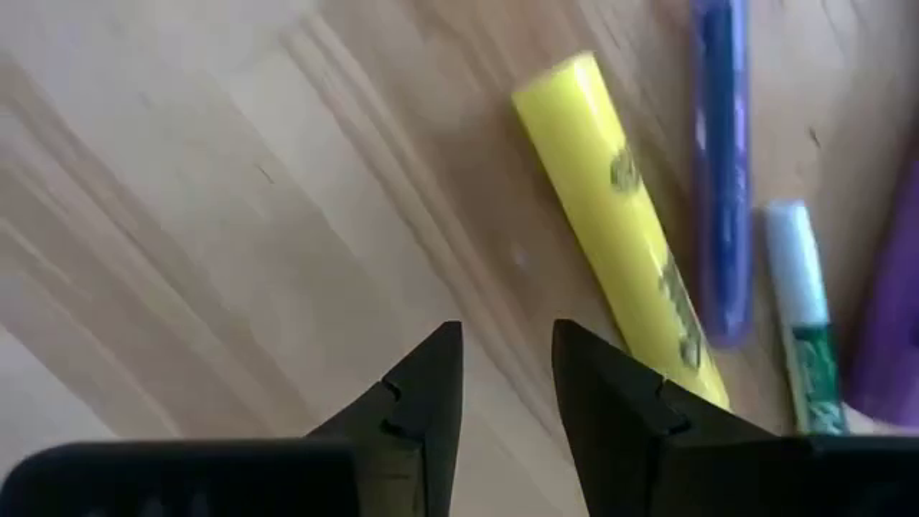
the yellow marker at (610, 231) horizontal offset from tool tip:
right: 2.1 cm
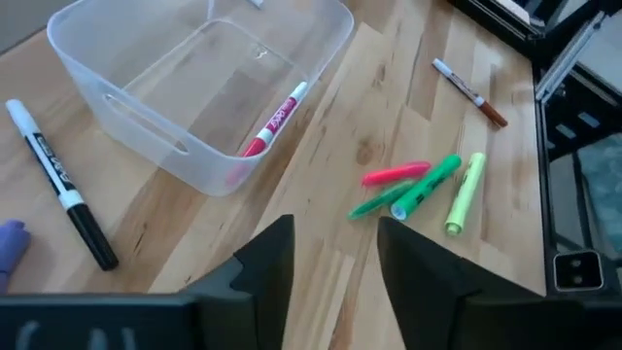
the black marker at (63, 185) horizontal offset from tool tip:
left: 17.2 cm
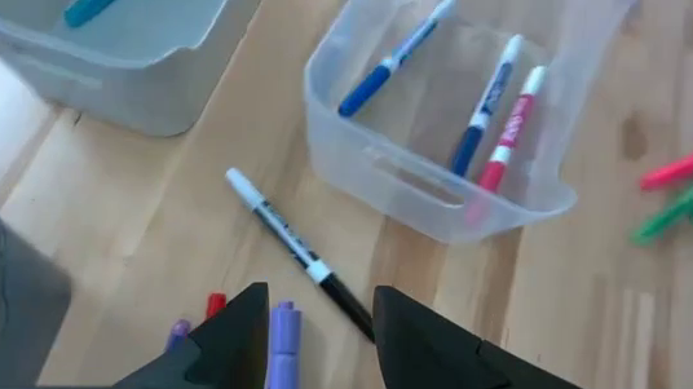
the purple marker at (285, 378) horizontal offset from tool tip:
left: 1.4 cm
